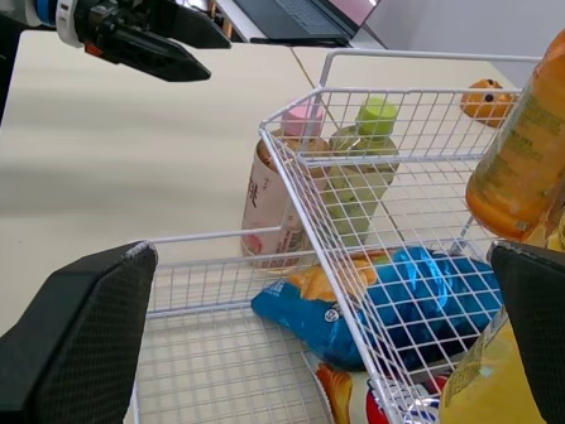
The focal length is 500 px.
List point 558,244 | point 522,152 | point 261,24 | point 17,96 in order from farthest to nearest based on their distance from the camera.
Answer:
1. point 261,24
2. point 17,96
3. point 522,152
4. point 558,244

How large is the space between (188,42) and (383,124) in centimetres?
17.0

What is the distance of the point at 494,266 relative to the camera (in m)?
0.101

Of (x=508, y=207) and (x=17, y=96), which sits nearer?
(x=508, y=207)

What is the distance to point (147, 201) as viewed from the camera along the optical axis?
0.450 meters

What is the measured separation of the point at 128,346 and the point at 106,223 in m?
0.359

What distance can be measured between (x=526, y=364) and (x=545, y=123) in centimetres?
19.6

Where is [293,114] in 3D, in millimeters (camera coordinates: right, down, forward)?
(8, -68, 344)

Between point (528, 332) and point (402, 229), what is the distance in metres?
0.396

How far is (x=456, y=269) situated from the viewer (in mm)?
319

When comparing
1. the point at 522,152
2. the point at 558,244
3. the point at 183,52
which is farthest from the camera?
the point at 183,52

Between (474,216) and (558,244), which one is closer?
(558,244)

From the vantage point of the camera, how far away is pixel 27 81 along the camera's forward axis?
549 mm

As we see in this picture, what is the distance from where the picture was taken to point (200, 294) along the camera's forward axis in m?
0.386

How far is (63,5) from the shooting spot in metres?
0.335

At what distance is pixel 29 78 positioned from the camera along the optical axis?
554 millimetres

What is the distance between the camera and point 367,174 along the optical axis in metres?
0.373

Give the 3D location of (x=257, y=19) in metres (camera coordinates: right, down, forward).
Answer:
(-0.049, -0.380, 0.971)

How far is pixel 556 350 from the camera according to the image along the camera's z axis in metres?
0.079

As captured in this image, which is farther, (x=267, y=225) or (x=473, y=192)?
(x=267, y=225)

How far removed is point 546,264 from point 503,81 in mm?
786

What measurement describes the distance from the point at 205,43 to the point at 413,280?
0.814 feet

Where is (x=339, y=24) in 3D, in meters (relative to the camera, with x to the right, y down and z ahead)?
(0.118, -0.388, 1.014)
